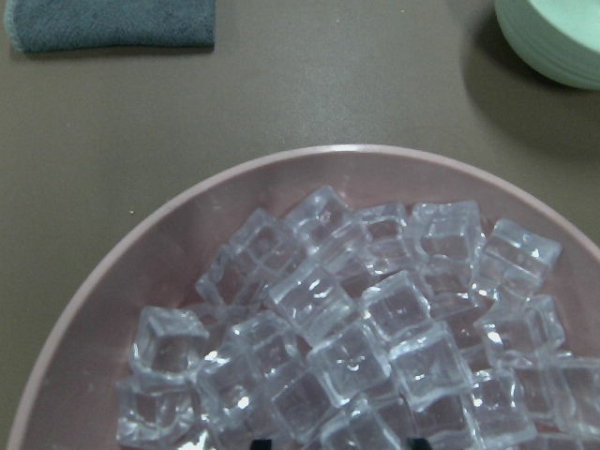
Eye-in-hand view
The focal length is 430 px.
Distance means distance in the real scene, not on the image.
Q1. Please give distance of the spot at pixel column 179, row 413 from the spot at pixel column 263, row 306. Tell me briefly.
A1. approx 4.9 cm

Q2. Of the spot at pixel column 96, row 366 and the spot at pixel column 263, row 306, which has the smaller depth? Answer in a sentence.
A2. The nearer one is the spot at pixel column 96, row 366.

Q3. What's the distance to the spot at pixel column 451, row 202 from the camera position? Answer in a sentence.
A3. The camera is 16.2 cm from the spot at pixel column 451, row 202.

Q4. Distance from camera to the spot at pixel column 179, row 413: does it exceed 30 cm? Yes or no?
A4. no

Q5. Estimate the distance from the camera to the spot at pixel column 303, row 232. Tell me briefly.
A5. Approximately 16.9 cm.

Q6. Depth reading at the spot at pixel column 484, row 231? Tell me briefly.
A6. 16.1 cm or so.

